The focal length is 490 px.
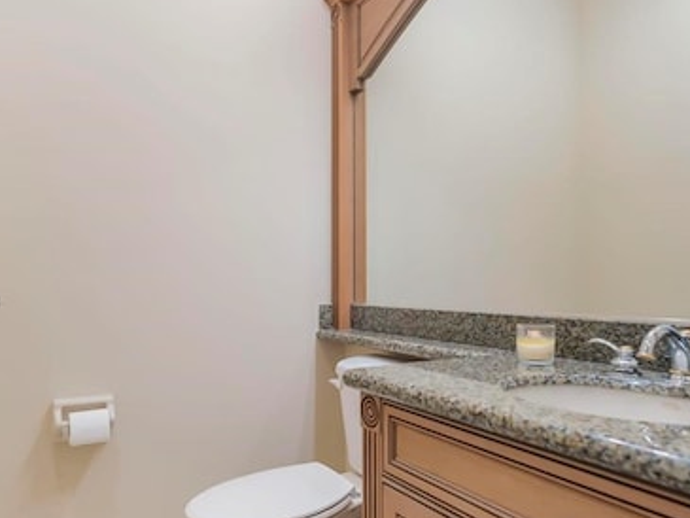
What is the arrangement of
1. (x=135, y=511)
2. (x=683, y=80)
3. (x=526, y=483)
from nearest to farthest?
(x=526, y=483) → (x=683, y=80) → (x=135, y=511)

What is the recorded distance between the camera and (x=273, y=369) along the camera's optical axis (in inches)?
77.4

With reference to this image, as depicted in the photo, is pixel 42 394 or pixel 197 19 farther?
pixel 197 19

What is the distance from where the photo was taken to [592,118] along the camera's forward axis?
1629 mm

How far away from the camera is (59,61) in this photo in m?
1.67

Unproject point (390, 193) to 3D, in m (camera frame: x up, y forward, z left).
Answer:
(0.27, 2.12, -0.20)

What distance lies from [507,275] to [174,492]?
1452 millimetres

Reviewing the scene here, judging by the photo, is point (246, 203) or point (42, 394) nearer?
point (42, 394)

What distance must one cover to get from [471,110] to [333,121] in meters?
0.58

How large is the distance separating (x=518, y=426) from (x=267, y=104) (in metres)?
1.70

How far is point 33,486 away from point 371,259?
4.69 ft

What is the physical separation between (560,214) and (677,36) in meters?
0.59

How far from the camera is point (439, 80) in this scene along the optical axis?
2.11 meters

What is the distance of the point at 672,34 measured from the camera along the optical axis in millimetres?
1463

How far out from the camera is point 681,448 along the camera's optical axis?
0.51 metres

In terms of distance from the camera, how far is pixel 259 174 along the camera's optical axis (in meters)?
1.99

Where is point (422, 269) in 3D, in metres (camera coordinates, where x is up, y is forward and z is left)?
(-0.05, 2.03, -0.32)

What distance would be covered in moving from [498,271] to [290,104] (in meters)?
1.07

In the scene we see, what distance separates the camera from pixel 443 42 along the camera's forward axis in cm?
211

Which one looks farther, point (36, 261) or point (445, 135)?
point (445, 135)

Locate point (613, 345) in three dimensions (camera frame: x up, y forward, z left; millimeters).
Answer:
(-200, 1098, -618)

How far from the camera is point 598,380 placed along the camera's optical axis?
0.95 m

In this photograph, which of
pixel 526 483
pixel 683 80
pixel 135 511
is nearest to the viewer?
pixel 526 483
